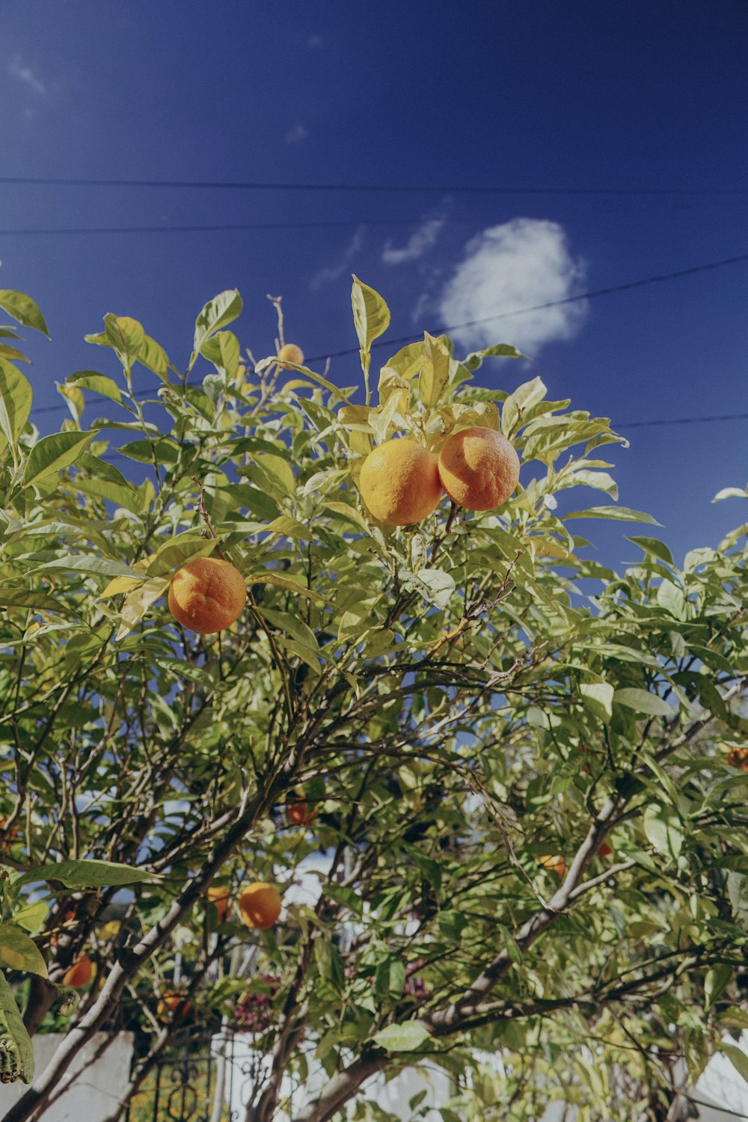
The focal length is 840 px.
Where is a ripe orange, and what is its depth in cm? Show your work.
Position in the image: (400, 482)
Endpoints: (396, 440), (404, 525)
Apparent span = √((404 − 396)² + (525 − 440)²) = 85 px
Actual span ≈ 7.4 cm
Distance = focal length × actual span / apparent span = 840 × 7.4 / 85 = 73.1 cm
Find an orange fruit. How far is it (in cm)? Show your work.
Position in the image: (479, 468)
Endpoints: (462, 430), (494, 507)
Apparent span = √((494 − 462)² + (507 − 430)²) = 83 px
Actual span ≈ 7.2 cm
Distance = focal length × actual span / apparent span = 840 × 7.2 / 83 = 72.9 cm
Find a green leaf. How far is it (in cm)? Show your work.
Position in the image: (87, 874)
Endpoints: (20, 877), (159, 877)
Apparent span = 159 − 20 = 139 px
Actual span ≈ 10.8 cm
Distance = focal length × actual span / apparent span = 840 × 10.8 / 139 = 65.3 cm
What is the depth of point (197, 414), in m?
1.01
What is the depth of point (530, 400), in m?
0.81
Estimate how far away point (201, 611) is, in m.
0.76
